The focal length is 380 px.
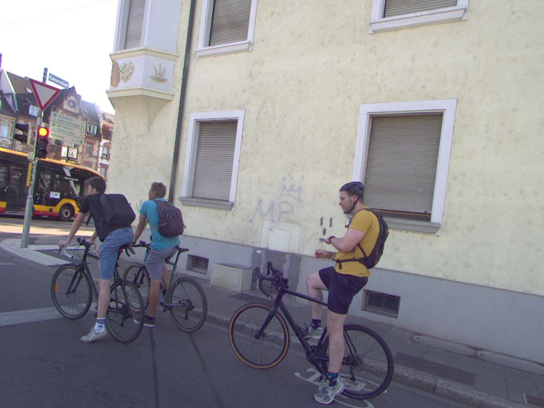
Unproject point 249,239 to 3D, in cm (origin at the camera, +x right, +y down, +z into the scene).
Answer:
(-47, 72, 789)

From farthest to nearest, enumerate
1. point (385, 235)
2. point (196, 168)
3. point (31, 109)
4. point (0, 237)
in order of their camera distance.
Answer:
point (31, 109) > point (0, 237) > point (196, 168) > point (385, 235)

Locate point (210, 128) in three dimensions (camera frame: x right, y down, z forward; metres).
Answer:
(-1.42, -1.67, 8.83)

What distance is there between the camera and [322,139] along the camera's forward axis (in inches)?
287

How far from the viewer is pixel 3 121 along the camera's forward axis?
5223 cm

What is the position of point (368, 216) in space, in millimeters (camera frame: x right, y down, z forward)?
(866, 107, 3475)

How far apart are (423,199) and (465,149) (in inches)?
37.5

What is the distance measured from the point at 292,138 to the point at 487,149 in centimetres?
331

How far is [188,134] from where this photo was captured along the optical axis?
894 centimetres

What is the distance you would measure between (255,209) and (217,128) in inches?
84.5

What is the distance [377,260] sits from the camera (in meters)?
3.51

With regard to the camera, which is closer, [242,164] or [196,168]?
[242,164]

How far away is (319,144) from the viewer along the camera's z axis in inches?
287

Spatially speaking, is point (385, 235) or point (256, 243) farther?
point (256, 243)

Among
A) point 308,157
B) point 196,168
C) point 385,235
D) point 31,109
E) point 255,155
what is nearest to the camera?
point 385,235

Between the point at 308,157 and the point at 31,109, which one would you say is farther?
the point at 31,109

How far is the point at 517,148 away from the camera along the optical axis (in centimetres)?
581

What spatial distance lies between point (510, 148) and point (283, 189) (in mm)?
3758

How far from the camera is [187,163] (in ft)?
29.1

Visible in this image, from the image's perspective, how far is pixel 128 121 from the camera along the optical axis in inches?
389

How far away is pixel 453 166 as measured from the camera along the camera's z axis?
6.19 metres

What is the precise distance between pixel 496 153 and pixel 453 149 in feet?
1.93

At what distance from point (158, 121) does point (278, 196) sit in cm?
385
